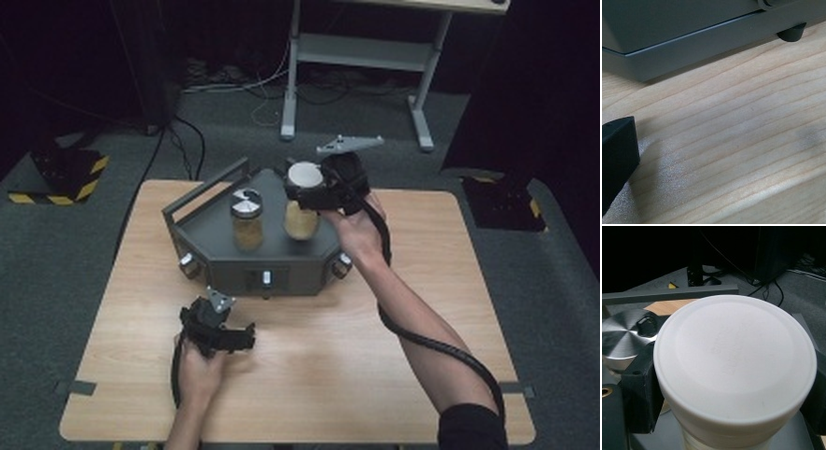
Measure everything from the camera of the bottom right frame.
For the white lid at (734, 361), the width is 5.4 centimeters.
